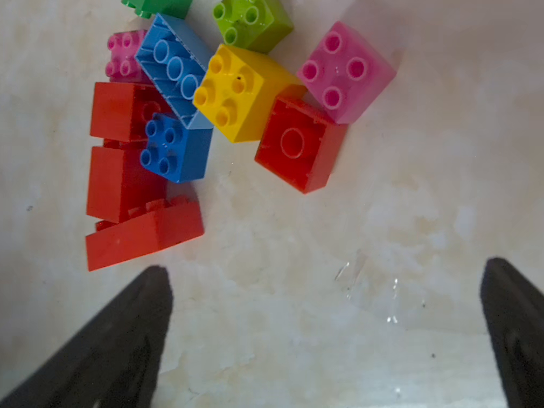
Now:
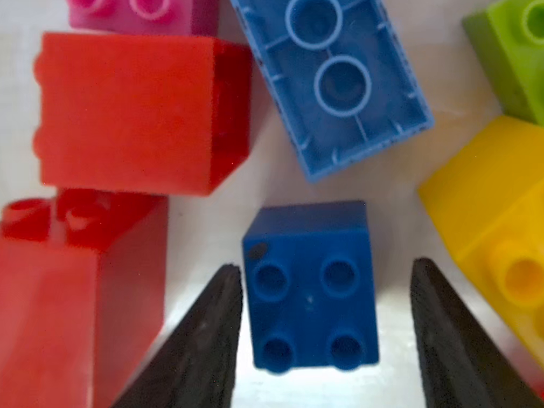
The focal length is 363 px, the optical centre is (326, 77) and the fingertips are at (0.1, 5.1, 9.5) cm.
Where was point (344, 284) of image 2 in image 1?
[170, 140]
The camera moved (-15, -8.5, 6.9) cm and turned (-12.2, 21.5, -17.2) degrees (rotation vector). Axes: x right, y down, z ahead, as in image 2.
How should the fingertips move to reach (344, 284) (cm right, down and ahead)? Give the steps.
Same point in image 1: (170, 140)
Lens distortion: small
Corrected for the turn = (170, 140) rotated by (12.2, -21.5, 17.2) degrees = (-36, -19)
Parallax in x = -36 - 344 = -380 px
Pixels from centre = -36 - 326 = -362 px
Depth = (focal length * move right - pixels from centre * move ahead) / parallax = (363 * (-15) - (-362) * 6.9) / (-380) = (-5445 - (-2497.8)) / (-380) = -2947.2 / (-380) = 7.8 cm
Right of the camera: about 0.4 cm
Down from the camera: about 4.1 cm
From the fingertips = (right, down, depth) - fingertips = (0.4, 4.1, 7.8) - (0.1, 5.1, 9.5) = (0.3, -1.0, -1.7) cm
Would closing now pinch that exact spot? maybe
